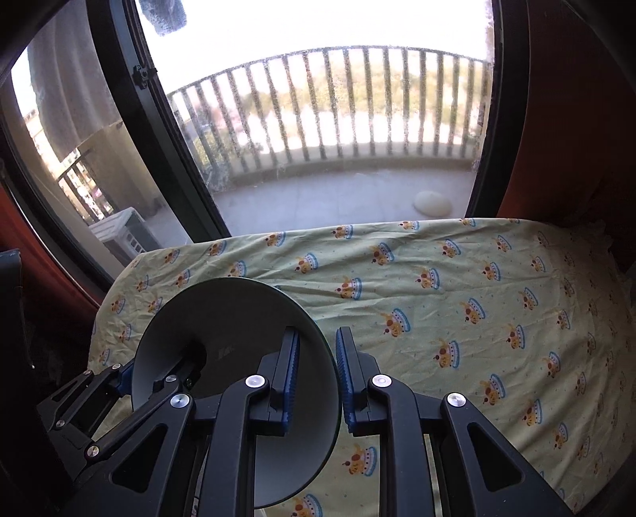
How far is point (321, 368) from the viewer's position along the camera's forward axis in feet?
0.339

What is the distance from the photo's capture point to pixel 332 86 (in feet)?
1.261

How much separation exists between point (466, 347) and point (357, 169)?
44.5 centimetres

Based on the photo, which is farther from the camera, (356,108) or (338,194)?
(338,194)

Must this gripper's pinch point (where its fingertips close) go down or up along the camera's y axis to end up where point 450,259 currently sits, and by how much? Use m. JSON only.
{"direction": "up", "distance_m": 0.058}

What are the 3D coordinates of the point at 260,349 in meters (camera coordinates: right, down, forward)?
(-0.031, 0.043, 0.129)

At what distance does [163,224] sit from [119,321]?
1.828 meters

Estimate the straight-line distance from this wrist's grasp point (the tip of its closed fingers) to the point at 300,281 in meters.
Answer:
0.237

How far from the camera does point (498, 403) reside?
20.6 centimetres

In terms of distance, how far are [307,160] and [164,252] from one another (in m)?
0.382

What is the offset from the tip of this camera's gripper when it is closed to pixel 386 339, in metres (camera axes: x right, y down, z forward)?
(0.086, 0.047, 0.160)

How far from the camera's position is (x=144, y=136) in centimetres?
36.5

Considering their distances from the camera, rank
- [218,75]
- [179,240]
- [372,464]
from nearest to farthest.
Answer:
[372,464] → [218,75] → [179,240]

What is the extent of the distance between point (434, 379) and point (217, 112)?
621mm

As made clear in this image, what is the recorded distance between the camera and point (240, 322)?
12.9 cm

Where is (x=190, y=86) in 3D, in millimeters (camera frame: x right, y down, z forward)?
(-267, -396, 357)

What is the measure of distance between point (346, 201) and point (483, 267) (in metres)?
0.384

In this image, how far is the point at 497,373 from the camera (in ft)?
0.751

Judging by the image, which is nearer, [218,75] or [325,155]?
[218,75]

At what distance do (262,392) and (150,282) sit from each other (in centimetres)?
46.5

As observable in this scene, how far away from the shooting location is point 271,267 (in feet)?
1.279

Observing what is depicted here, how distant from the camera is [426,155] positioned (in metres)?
0.482

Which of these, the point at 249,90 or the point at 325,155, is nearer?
the point at 249,90

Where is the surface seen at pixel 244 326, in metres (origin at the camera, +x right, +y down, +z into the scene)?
(-0.040, 0.030, 0.129)

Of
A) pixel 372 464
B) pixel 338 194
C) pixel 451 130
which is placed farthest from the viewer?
pixel 338 194

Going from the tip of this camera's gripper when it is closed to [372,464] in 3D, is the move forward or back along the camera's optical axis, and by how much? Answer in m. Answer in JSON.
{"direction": "forward", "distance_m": 0.072}

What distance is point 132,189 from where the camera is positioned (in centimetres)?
181.1
